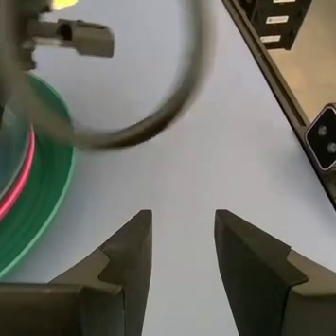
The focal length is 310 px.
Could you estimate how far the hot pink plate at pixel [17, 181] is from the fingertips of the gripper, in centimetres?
15.4 centimetres.
